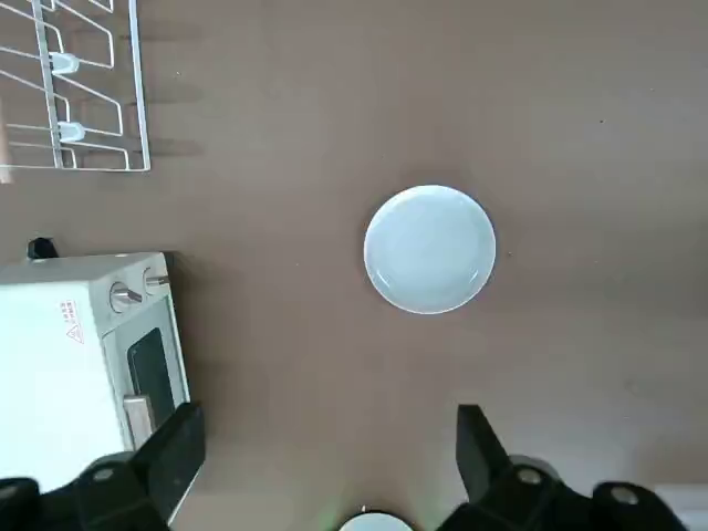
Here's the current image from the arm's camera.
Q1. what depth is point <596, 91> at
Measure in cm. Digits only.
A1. 56.6

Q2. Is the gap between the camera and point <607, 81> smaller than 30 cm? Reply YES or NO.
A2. NO

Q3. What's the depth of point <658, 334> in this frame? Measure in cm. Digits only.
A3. 63.8

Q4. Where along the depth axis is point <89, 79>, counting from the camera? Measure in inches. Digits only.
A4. 23.4

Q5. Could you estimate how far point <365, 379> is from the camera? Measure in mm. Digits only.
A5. 679

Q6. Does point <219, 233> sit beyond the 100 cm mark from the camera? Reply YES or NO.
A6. NO

